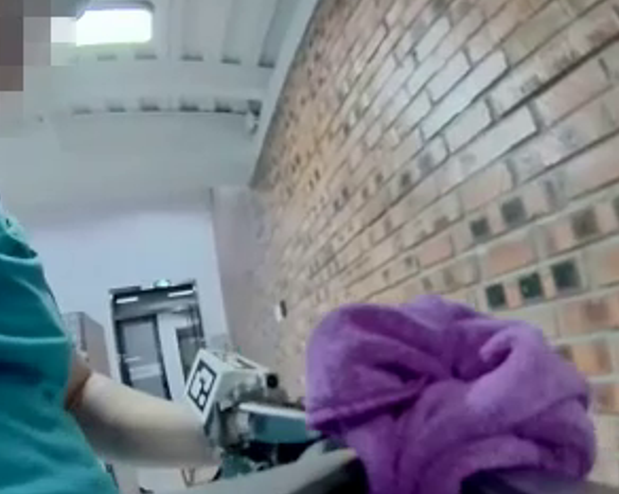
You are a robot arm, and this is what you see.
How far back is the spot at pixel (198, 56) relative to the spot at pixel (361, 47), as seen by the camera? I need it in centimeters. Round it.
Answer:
107
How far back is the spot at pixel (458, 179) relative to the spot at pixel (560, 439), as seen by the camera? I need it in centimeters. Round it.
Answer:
48
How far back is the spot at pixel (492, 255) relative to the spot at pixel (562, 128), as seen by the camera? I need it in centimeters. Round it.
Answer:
13
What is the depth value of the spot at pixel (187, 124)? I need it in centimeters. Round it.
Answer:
231
